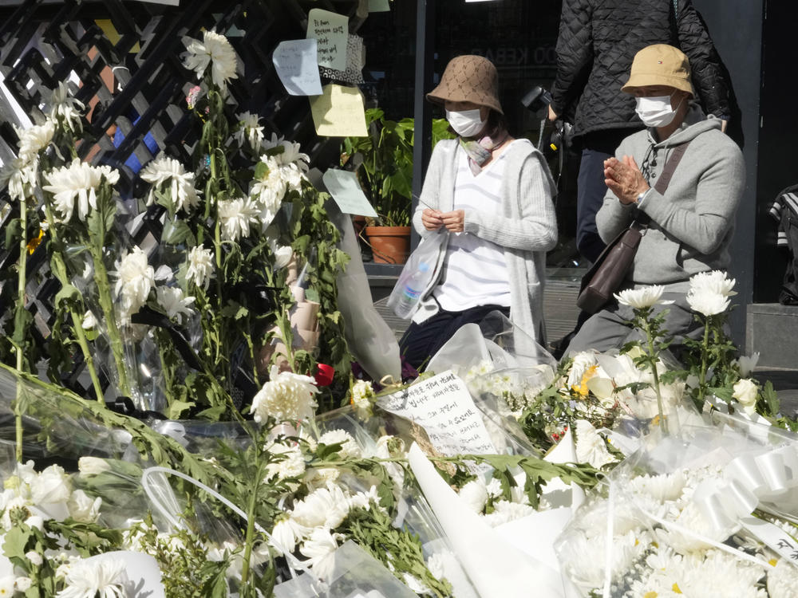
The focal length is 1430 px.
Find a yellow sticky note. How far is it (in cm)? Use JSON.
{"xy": [339, 112], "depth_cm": 369.5}
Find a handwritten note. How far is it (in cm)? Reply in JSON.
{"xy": [443, 415], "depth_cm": 306.7}
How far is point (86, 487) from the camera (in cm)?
280.5
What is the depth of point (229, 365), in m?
3.381
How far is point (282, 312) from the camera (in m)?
3.390
